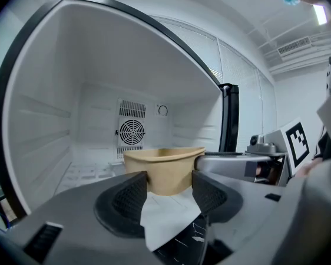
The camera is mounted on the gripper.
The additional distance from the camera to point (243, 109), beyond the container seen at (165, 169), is 814 millimetres.
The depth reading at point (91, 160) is 207 millimetres.
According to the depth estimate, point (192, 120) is 310 millimetres from the camera.
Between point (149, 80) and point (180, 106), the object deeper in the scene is point (180, 106).
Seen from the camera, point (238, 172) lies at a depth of 84 millimetres.
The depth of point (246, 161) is 80 millimetres.
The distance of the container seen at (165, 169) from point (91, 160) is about 251 millimetres.
